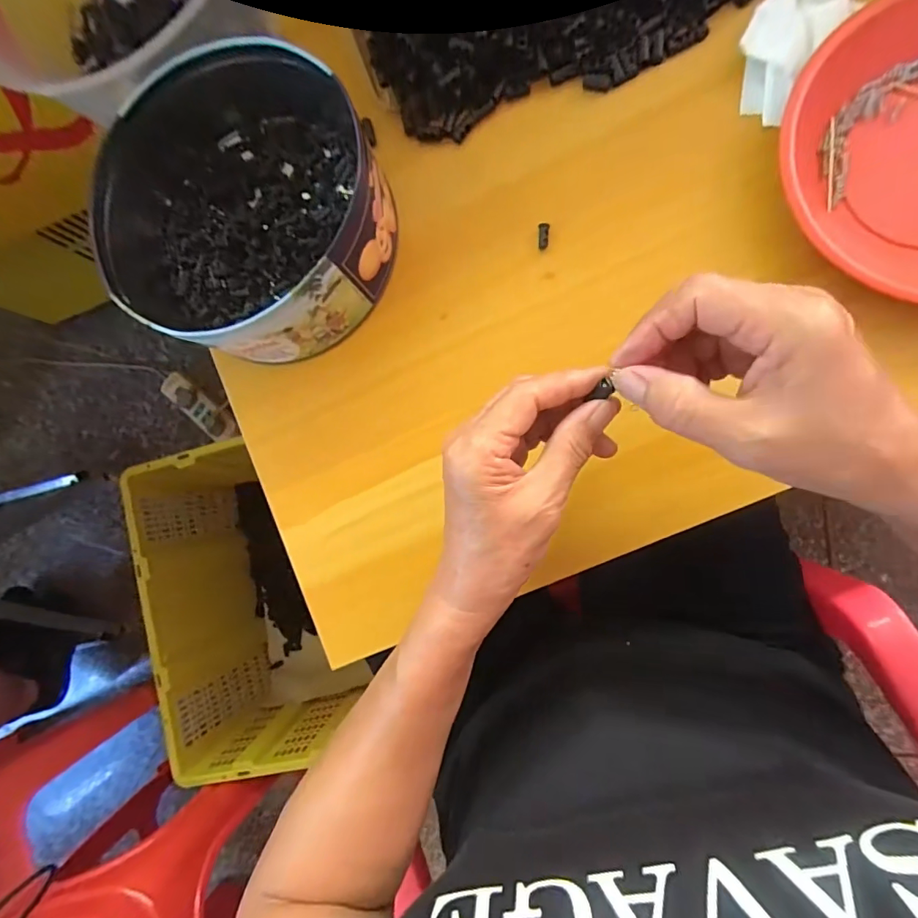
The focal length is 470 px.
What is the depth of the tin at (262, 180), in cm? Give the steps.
Edges: (243, 36), (243, 360)
True size ≈ 23.0 cm
Apparent size = 360 - 36 = 324 px
Distance from the camera = focal length · true size / apparent size = 470 · 23.0 / 324 = 33.4 cm
